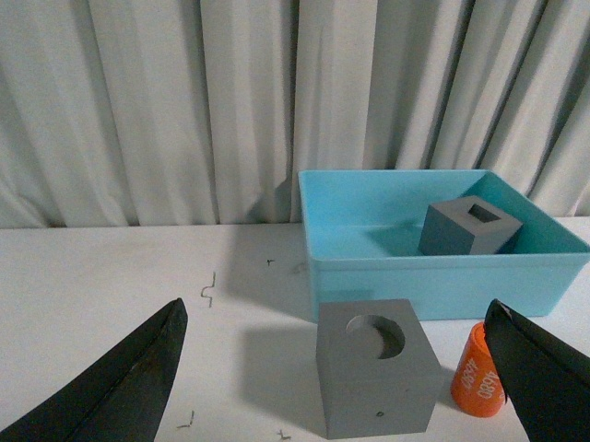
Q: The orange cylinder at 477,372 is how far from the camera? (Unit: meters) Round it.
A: 0.31 meters
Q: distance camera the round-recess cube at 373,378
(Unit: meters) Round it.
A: 0.28 meters
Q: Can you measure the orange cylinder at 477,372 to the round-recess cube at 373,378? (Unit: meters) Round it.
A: 0.10 meters
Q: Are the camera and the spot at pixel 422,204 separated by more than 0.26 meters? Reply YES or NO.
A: YES
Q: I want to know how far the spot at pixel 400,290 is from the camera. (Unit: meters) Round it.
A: 0.41 meters
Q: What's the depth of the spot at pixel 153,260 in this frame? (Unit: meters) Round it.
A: 0.54 meters
